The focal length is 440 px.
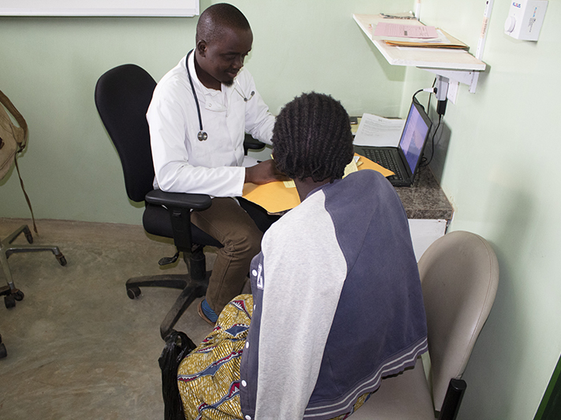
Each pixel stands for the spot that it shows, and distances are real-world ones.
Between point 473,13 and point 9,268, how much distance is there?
7.47ft

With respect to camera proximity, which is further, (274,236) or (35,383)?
(35,383)

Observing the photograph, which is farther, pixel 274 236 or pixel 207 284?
pixel 207 284

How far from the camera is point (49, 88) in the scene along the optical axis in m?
2.35

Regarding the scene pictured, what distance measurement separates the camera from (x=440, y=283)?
3.68ft

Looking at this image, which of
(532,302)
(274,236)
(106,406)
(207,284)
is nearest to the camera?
(274,236)

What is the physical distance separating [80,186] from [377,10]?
1895 millimetres

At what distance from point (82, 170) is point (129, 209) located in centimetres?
34

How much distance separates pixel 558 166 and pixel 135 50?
1.98 meters

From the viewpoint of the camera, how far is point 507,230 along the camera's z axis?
1.13 metres

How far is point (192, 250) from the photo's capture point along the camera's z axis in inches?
74.5

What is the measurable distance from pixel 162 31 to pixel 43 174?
1130 millimetres

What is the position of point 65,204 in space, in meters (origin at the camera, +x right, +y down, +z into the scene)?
(-1.31, -0.03, 2.67)

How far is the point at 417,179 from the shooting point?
5.46 feet

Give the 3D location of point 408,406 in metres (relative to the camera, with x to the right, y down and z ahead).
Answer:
(0.31, 0.47, 1.07)

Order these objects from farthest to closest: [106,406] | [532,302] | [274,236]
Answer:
[106,406] → [532,302] → [274,236]

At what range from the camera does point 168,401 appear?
111cm

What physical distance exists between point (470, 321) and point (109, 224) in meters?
2.30

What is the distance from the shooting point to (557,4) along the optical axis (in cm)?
96

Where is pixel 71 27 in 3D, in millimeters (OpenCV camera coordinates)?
(-1049, -914, 2197)

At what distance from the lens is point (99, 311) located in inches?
82.9

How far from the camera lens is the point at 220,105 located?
5.81ft

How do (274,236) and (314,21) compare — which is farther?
(314,21)
